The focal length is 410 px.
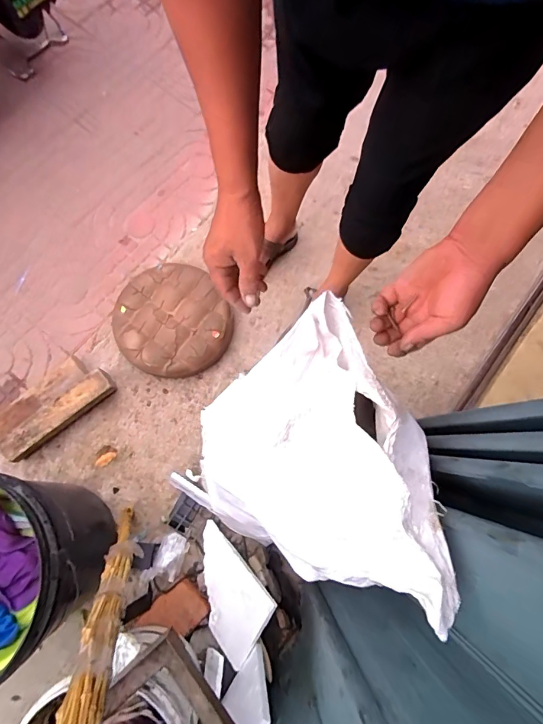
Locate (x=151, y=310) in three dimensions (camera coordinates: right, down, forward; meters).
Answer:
(-0.333, -0.142, 1.128)

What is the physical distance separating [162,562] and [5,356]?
0.746 m

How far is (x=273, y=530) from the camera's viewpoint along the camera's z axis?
58.3 centimetres

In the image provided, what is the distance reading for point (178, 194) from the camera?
1.347 meters

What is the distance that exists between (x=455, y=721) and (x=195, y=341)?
35.73 inches

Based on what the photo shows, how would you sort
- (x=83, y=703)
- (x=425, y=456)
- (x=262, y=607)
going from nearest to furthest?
(x=83, y=703)
(x=425, y=456)
(x=262, y=607)

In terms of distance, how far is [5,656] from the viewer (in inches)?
28.50

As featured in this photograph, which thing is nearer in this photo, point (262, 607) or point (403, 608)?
point (403, 608)

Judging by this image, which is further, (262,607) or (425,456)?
(262,607)

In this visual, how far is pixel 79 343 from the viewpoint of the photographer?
1.215 meters

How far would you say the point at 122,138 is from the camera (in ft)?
4.699

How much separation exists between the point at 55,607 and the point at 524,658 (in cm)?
69.4

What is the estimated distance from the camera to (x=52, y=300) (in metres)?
1.255

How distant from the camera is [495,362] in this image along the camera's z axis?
114.8 centimetres

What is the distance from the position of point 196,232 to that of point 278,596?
1.046 meters

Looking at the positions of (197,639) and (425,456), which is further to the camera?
(197,639)

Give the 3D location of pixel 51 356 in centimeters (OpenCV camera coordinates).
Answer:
(-65.1, -1.5, 120.5)

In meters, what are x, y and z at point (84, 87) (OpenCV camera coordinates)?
(-0.683, -1.003, 1.488)

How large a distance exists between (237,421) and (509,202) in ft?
1.407

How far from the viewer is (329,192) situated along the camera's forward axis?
130.6 cm

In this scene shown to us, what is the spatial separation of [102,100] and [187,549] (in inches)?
60.58

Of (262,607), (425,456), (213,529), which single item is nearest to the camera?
(425,456)

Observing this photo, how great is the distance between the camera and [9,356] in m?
1.199
